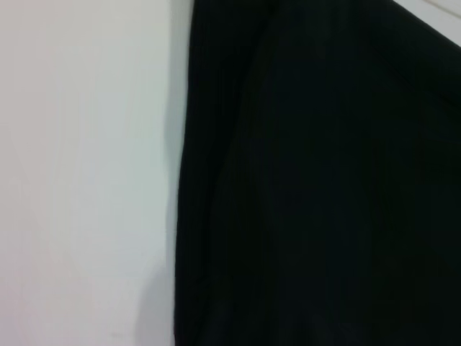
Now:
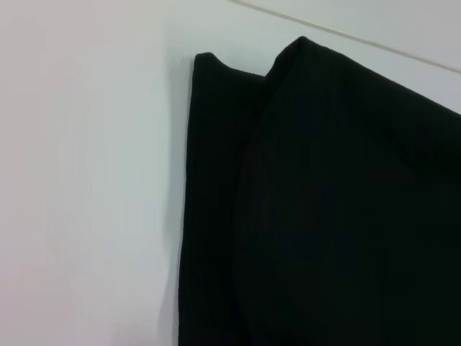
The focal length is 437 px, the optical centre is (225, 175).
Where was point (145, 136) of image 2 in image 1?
[145, 35]
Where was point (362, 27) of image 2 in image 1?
out of view
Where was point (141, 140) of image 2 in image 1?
[141, 39]
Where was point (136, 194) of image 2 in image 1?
[135, 92]
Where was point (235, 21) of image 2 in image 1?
out of view
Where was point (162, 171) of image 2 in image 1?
[162, 73]
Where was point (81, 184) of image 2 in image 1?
[79, 75]
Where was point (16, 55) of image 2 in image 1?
out of view
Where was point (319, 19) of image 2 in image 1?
out of view
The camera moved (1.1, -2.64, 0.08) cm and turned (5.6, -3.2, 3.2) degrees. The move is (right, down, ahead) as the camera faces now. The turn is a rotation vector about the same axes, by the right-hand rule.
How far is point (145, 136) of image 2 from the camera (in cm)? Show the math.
In image 1: (145, 35)
Lens distortion: small
With the camera's turn undone = (145, 35) rotated by (-5.6, 3.2, -3.2) degrees = (165, 86)
Parallax in y = 86 - 136 = -50 px
Pixels from centre = 86 - 175 = -89 px
Depth = (focal length × move down - pixels from centre × move ahead) / parallax = (437 × (-2.64) - (-89) × 0.08) / (-50) = (-1153.68 - (-7.12)) / (-50) = -1146.56 / (-50) = 22.9 cm
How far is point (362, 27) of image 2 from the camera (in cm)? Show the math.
In image 1: out of view, so can't triangulate
Depth ≈ 36.6 cm
